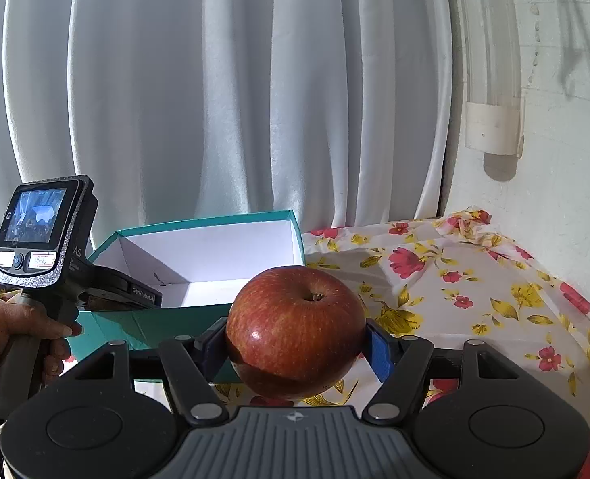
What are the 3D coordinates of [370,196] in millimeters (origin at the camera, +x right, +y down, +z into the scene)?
(149, -85, 576)

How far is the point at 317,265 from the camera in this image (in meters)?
0.488

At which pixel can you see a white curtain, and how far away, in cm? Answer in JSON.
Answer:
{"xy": [231, 101], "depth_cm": 43.8}

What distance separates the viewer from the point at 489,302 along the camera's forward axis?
0.366 metres

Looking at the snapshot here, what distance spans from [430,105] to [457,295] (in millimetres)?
381

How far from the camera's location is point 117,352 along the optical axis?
75 mm

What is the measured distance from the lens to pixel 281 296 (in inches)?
4.41

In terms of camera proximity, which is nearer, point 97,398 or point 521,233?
point 97,398

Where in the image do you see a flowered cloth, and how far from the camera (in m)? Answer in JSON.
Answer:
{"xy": [473, 286], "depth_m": 0.404}

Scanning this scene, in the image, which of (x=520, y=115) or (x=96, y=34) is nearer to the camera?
(x=96, y=34)

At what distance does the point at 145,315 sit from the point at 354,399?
21.2cm

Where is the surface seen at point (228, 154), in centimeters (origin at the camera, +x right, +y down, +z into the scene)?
(-11.1, -14.3, 48.3)

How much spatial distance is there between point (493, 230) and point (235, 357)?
533 mm

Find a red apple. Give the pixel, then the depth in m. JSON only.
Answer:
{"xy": [295, 327], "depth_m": 0.103}

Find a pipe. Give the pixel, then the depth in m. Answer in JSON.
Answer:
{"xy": [493, 133], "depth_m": 0.376}

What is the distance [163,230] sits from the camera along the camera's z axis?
1.388ft

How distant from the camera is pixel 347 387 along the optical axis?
274 mm

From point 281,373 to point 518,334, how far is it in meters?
0.366

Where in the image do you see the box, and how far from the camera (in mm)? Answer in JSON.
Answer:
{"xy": [211, 238], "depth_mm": 432}

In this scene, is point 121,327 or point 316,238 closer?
point 121,327

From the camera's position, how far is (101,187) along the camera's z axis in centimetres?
42.3

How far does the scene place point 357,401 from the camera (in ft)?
0.852
